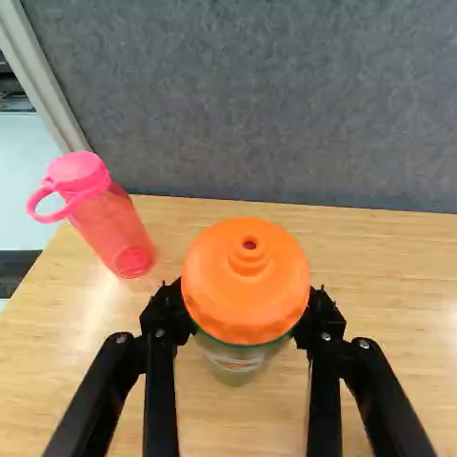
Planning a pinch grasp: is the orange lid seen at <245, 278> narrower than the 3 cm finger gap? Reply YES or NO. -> NO.
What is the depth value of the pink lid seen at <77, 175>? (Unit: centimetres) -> Approximately 21 cm.
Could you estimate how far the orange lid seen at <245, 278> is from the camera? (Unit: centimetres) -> That's 10 cm.
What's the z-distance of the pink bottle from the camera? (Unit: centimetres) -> Maybe 23 cm.
